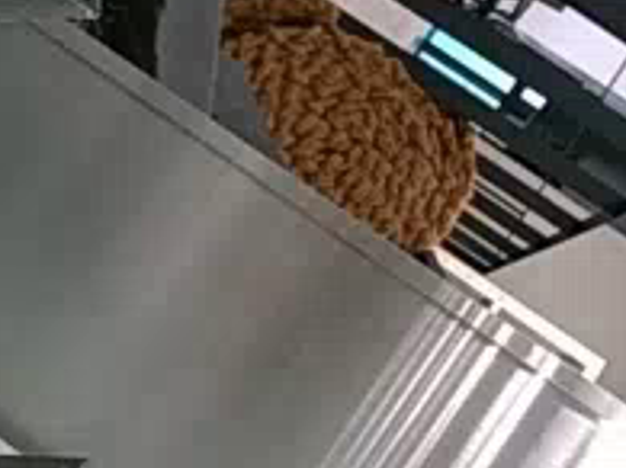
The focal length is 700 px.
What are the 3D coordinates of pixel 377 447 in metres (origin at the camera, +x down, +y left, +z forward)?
(0.171, -0.052, 0.552)

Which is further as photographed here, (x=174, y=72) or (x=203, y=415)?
(x=174, y=72)

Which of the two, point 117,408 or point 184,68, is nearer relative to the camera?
point 117,408

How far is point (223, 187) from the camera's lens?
0.583m

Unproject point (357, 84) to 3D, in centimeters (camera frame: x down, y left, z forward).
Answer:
(-24.7, -7.6, 114.9)

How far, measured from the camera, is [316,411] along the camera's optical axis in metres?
0.559

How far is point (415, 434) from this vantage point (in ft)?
1.802

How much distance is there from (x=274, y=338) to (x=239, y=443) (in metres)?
0.090

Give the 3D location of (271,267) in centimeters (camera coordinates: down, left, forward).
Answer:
(2.8, 3.3, 57.2)

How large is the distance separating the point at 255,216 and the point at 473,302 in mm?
191

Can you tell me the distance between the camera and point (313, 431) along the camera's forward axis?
55.9 centimetres

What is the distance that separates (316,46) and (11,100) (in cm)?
60.2

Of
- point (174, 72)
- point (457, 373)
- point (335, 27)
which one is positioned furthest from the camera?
point (335, 27)

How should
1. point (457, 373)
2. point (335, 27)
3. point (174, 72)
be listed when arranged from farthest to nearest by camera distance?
1. point (335, 27)
2. point (174, 72)
3. point (457, 373)

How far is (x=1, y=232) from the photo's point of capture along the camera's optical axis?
1.996 ft

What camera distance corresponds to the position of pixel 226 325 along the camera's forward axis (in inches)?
22.59

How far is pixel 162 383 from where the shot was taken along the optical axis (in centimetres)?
57.7

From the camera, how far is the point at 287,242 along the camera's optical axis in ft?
1.877

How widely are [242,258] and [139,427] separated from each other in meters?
0.162

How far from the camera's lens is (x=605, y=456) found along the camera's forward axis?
535 millimetres

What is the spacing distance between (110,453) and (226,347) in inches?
5.06

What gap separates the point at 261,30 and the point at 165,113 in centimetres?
58.2

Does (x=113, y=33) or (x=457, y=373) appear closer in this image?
(x=457, y=373)
